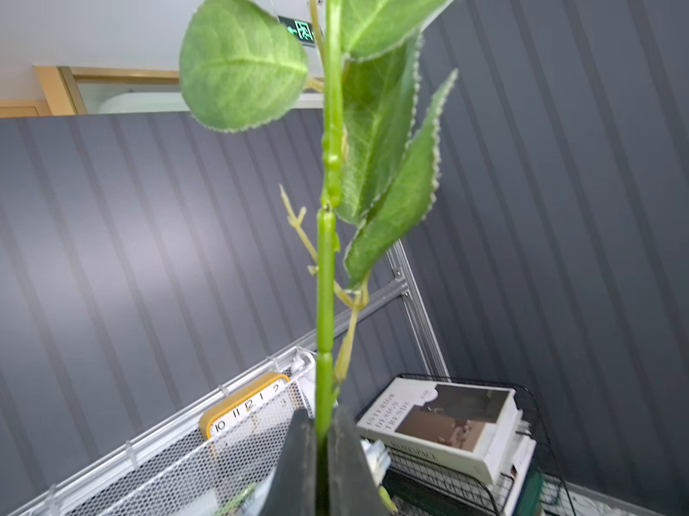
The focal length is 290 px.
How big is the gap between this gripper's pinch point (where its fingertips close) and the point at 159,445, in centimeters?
44.0

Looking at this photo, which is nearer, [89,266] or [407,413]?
[89,266]

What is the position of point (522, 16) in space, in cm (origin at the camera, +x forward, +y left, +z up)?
(47.5, -27.2, 35.0)

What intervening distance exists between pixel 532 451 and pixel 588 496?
167mm

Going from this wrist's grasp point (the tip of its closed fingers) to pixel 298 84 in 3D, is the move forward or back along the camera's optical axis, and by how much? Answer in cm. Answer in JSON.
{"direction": "back", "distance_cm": 1.9}

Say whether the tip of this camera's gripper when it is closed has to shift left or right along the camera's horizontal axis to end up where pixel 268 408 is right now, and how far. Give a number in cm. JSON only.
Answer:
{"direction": "left", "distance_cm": 11.5}

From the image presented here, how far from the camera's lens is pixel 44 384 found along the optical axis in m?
0.341

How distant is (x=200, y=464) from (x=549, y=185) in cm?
67.3

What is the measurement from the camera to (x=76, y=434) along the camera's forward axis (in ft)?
1.152

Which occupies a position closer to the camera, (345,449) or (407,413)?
(345,449)

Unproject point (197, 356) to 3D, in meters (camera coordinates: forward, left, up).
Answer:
(0.457, 0.245, -0.153)

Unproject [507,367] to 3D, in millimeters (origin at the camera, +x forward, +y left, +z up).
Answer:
(665, -350, -222)

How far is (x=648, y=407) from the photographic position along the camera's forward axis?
0.521 meters

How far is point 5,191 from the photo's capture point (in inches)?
13.55

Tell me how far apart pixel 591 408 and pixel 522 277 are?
25.3 centimetres

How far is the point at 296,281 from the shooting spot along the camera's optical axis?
592 mm

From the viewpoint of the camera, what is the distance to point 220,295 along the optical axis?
19.48 inches

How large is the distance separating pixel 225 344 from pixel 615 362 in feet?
2.163

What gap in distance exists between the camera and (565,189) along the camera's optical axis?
1.653 feet

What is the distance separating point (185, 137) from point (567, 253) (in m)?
0.693

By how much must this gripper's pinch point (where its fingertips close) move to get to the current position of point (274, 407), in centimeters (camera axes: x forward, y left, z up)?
(36.3, 10.6, -17.5)

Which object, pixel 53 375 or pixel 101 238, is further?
pixel 101 238

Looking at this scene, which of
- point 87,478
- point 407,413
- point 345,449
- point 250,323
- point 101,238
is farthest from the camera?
point 407,413

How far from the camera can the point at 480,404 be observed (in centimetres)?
54.5

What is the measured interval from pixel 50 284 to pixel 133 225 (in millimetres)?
128

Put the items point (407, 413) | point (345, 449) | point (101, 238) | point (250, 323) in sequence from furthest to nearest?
point (407, 413) > point (250, 323) > point (101, 238) > point (345, 449)

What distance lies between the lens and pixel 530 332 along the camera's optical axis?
608 mm
